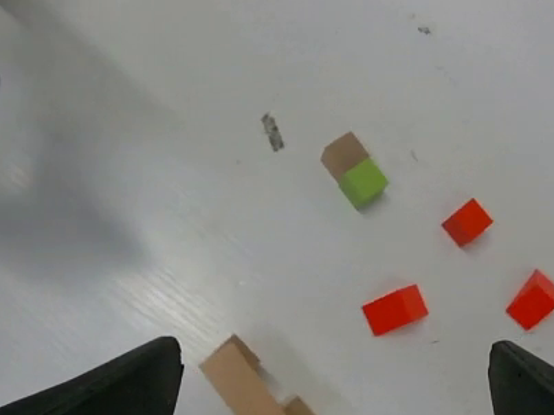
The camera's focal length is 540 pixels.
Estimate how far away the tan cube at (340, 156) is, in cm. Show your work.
Actual size ≈ 3.3 cm
Opposite edges: (326, 168), (361, 141)
Apparent size = sqrt((361 - 326)^2 + (168 - 141)^2) = 44 px
Distance from the camera = focal length * actual size / apparent size = 540 * 3.3 / 44 = 40.5 cm
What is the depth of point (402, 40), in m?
0.455
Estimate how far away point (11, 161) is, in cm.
37.7
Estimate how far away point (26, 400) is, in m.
0.098
